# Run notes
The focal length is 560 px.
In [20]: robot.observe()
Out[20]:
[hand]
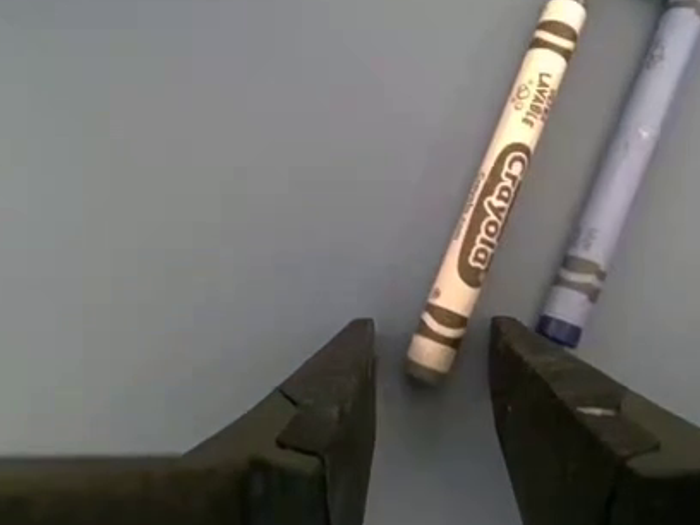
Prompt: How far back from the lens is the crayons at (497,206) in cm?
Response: 10.4cm

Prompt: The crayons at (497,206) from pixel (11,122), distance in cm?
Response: 10.3cm

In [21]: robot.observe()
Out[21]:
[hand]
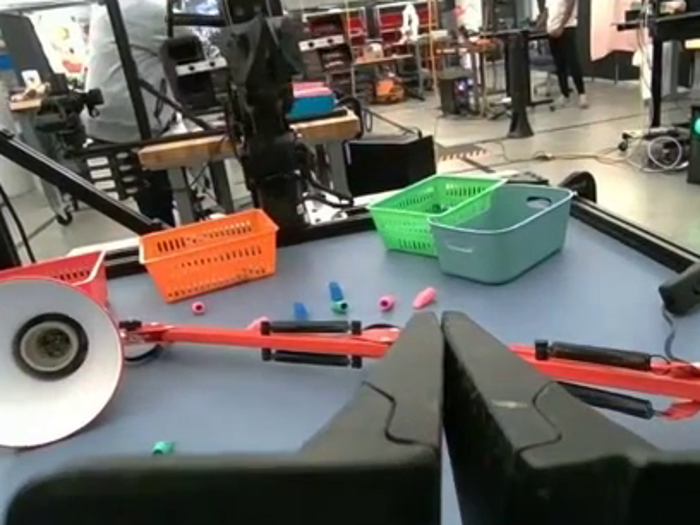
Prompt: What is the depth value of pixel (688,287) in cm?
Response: 43.0cm

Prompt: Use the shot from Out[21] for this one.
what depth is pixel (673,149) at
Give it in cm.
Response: 358.8cm

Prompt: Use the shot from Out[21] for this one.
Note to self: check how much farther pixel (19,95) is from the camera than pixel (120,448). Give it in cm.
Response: 388.4cm

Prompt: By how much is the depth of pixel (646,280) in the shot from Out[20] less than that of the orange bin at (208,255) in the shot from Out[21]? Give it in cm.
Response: 51.4cm

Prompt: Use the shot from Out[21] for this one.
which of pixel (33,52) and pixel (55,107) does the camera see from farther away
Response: Pixel (33,52)

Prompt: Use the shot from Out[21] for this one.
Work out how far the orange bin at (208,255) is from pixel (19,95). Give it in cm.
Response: 450.9cm

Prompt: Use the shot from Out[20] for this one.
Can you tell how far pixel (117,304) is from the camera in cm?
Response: 11.6cm

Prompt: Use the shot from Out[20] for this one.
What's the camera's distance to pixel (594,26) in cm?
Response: 11.2cm

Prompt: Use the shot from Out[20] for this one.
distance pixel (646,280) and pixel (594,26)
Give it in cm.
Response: 5.4cm

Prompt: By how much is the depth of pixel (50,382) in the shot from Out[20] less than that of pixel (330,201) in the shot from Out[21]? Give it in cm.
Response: 68.8cm

